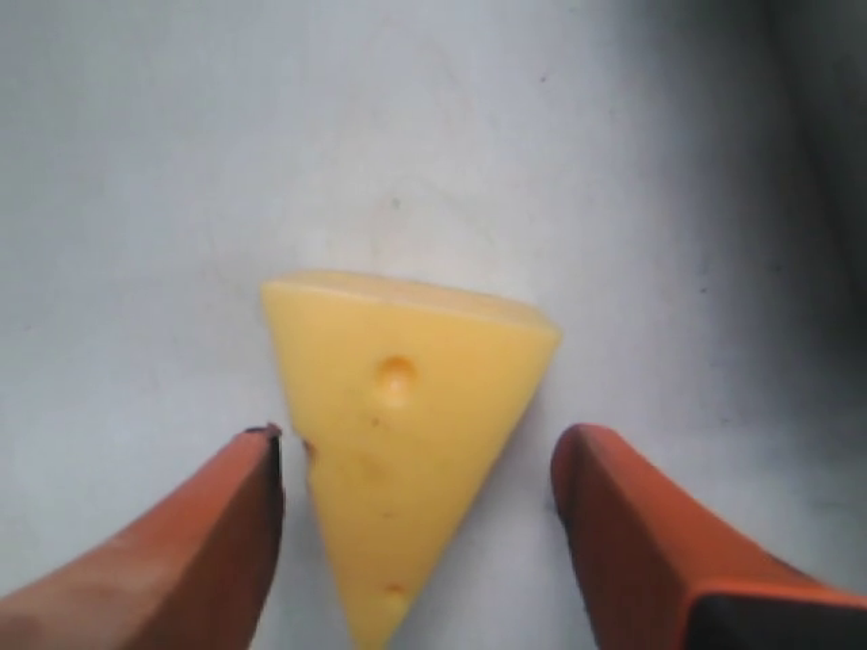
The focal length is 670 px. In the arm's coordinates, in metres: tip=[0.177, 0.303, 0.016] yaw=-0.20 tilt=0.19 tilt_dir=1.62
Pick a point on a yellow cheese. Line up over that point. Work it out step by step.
Yellow cheese: at (401, 434)
Going straight down, the gripper lands at: (428, 474)
Error right in the picture ≈ -0.004 m
Error up in the picture ≈ 0.010 m
Picture right, in the arm's axes = (cos(yaw), sin(yaw)) = (cos(-0.20), sin(-0.20)) = (0.980, -0.199)
Picture up, in the arm's axes = (-sin(yaw), cos(yaw)) = (0.199, 0.980)
Move = error right × picture right + error up × picture up = -0.004 × (0.980, -0.199) + 0.010 × (0.199, 0.980) = (-0.002, 0.011) m
New position = tip + move = (0.177, 0.303) + (-0.002, 0.011) = (0.175, 0.314) m
Length of the move = √((-0.002)² + 0.011²) = 0.011 m
Already lined up (within 0.02 m)? 0.011 < 0.02, so yes
